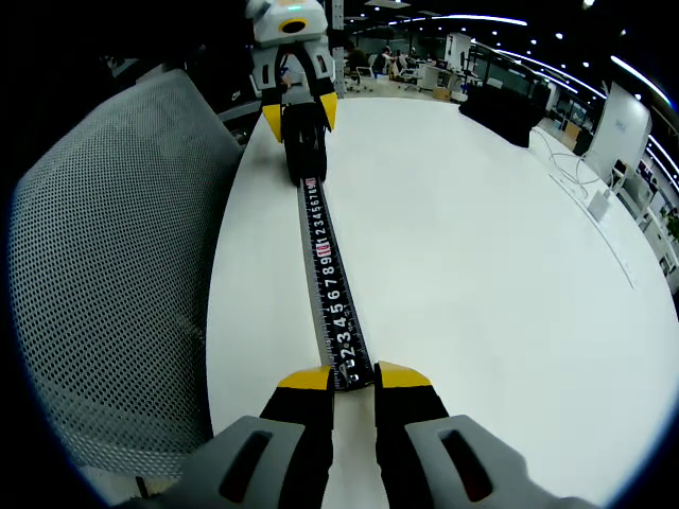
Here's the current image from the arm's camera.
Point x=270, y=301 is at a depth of 15.7 centimetres.
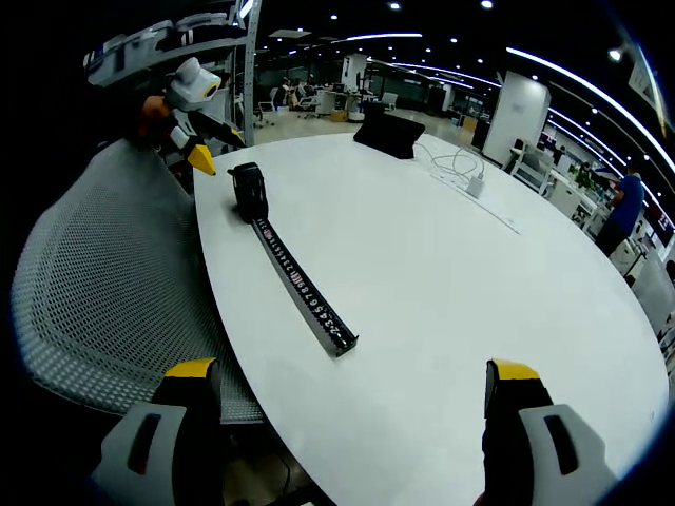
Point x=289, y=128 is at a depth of 343.7 centimetres.
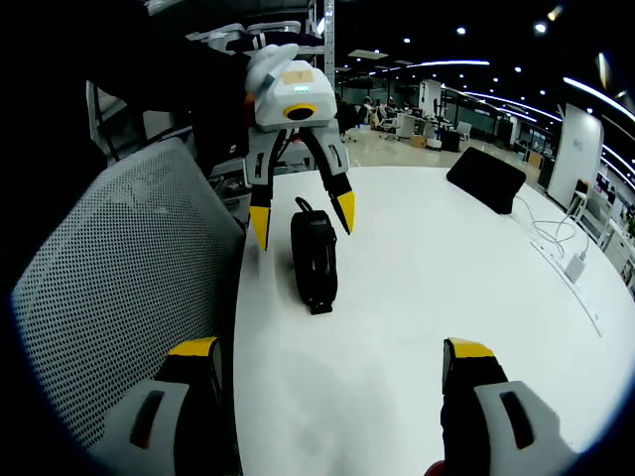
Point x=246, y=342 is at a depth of 19.1 centimetres.
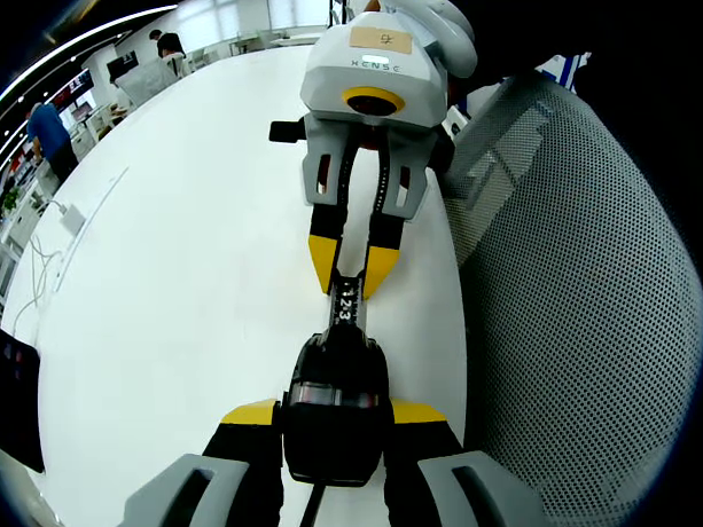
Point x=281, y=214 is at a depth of 24.1 centimetres.
